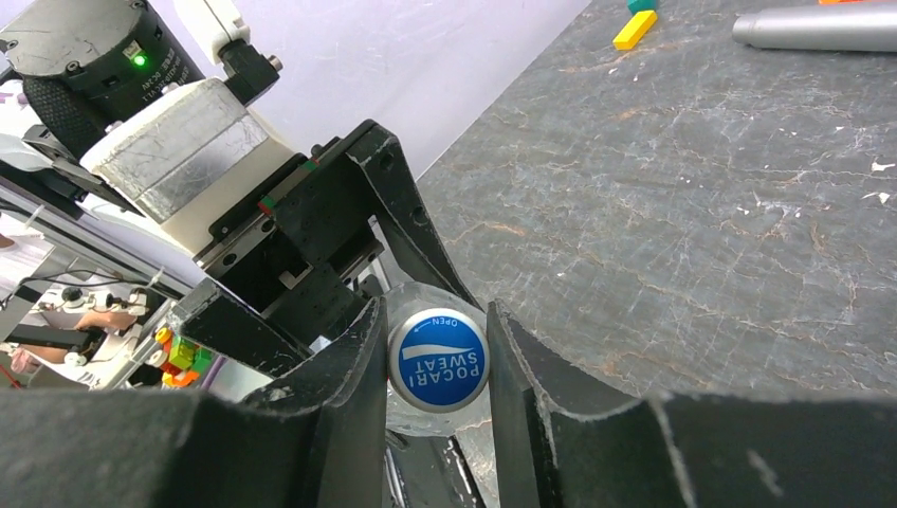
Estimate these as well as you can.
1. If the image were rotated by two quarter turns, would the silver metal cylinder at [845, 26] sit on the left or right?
left
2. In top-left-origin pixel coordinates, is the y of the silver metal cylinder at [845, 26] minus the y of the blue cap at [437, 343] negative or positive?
negative
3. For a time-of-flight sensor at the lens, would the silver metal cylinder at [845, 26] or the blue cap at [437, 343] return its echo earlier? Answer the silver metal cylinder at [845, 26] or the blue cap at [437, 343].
the blue cap
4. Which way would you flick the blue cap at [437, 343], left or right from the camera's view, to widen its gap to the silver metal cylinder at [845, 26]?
left
